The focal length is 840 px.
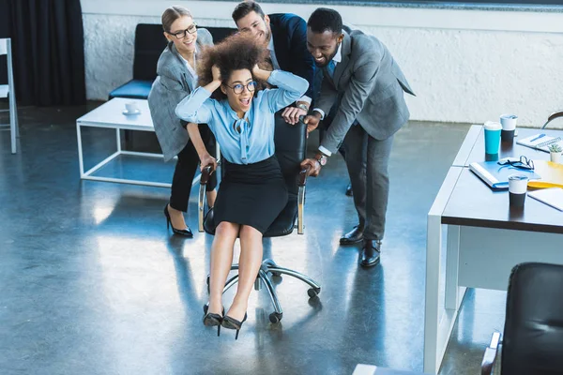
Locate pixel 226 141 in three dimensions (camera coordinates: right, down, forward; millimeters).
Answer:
(-245, -207, 3725)

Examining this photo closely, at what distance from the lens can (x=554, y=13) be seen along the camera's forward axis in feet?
20.6

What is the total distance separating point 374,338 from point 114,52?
4.46 meters

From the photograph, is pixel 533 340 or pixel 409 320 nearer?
pixel 533 340

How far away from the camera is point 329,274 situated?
4.23 m

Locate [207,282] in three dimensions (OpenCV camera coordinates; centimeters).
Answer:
(-35, 46, 401)

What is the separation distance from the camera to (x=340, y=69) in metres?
3.93

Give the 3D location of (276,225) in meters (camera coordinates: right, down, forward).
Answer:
(-0.02, 0.17, 3.68)

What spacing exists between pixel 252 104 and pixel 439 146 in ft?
8.92

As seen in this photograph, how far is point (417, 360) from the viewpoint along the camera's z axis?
346cm

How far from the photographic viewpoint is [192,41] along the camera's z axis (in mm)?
4273

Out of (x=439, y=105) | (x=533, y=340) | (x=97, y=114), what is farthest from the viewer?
(x=439, y=105)

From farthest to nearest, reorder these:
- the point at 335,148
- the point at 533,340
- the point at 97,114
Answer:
the point at 97,114, the point at 335,148, the point at 533,340

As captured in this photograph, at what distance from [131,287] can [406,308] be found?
4.39 feet

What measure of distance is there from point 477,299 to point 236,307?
126 cm

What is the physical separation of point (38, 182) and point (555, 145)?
3.36 m

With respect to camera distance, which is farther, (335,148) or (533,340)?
(335,148)

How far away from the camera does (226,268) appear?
352cm

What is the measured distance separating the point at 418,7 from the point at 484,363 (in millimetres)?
4620

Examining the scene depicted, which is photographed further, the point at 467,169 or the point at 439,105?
the point at 439,105

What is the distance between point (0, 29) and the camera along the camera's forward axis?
728 centimetres

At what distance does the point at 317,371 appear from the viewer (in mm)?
3377

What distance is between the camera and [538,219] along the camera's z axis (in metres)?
2.96
